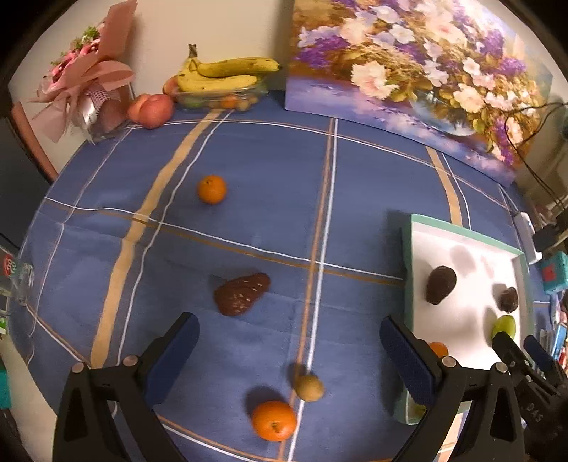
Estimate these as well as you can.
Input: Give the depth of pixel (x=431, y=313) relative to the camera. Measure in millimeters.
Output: 201 mm.
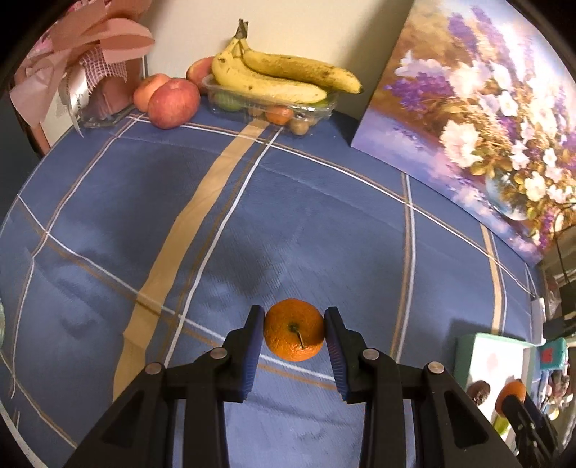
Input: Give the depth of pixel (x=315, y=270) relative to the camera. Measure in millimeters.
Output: 199 mm.
